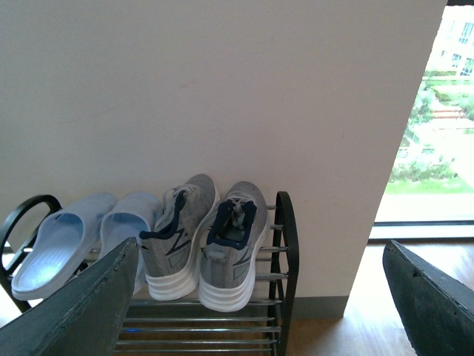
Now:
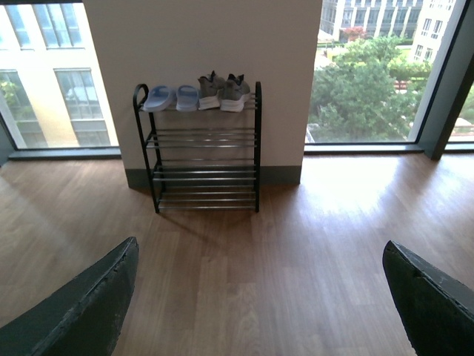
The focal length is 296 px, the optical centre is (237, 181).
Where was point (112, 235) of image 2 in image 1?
hidden
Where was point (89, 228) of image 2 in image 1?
hidden
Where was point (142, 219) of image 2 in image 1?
hidden
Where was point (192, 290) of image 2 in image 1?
hidden
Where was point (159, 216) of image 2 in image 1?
hidden
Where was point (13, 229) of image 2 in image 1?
hidden
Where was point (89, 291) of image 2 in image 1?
on the gripper
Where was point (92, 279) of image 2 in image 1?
on the gripper
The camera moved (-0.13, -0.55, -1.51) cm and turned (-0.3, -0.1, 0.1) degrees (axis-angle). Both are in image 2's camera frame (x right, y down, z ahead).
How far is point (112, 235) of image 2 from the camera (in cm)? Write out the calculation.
Match in image 1: hidden, so can't triangulate
Depth ~ 119.3 cm
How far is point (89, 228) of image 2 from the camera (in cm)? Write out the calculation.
Match in image 1: hidden, so can't triangulate
Depth ~ 123.1 cm
